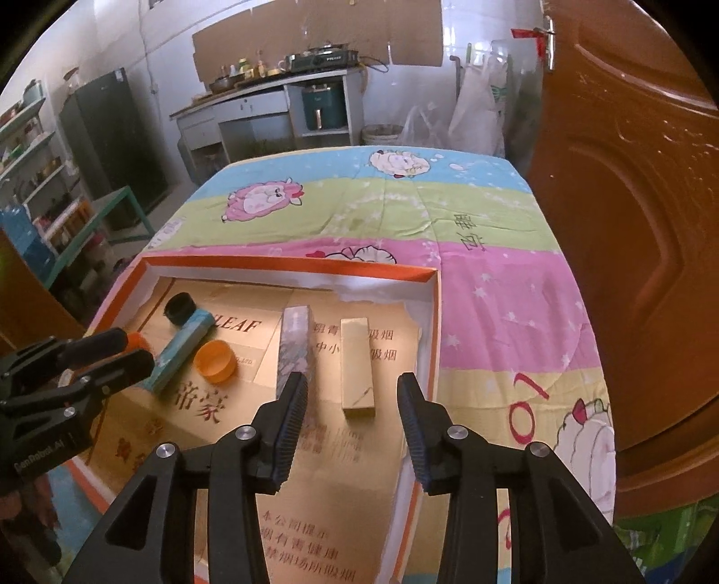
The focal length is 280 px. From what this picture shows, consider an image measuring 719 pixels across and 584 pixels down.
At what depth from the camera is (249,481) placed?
0.200ft

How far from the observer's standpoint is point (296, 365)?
6.12 inches

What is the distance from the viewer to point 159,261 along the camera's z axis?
238 millimetres

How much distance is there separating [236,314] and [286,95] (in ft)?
4.845

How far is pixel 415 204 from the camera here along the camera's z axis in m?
0.288

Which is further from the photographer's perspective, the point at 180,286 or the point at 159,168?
the point at 159,168

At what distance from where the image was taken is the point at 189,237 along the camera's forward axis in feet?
1.000

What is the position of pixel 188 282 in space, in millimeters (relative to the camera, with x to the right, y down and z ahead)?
(-168, -26, 245)

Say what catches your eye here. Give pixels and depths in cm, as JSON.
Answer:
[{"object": "gold lighter", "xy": [357, 373], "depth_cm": 15.3}, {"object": "striped cartoon-sheep cloth", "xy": [405, 211], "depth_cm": 27.9}, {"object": "patterned grey lighter", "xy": [295, 346], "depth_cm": 16.4}]

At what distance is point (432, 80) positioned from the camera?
1251 mm

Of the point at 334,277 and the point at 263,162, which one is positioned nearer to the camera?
the point at 334,277

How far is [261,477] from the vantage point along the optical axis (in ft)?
0.209

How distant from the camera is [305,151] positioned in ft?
1.426

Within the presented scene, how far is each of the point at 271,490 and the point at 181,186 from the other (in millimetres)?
2916

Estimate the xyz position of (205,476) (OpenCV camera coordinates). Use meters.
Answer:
(-0.044, 0.049, 0.062)

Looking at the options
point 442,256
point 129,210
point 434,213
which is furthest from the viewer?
point 129,210

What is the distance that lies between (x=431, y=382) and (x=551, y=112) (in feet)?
2.731

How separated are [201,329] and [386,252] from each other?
0.168 meters
